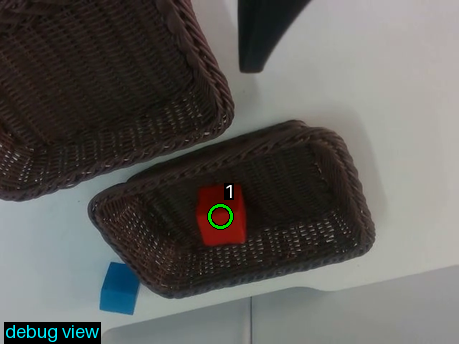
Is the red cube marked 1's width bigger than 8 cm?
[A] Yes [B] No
B
